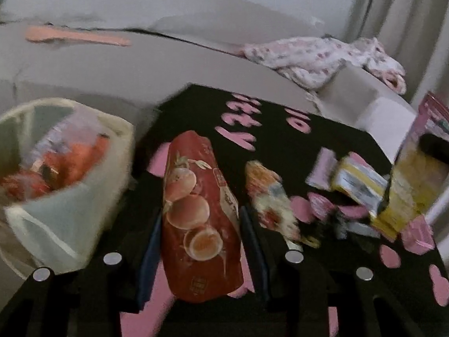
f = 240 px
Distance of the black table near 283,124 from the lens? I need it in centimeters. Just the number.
49.8
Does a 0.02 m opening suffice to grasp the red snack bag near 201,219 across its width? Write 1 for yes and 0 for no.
0
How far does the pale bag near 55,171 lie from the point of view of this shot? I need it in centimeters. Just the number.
24.5
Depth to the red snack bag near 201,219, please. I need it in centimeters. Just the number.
10.7
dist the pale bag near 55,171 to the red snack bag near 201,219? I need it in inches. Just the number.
8.7
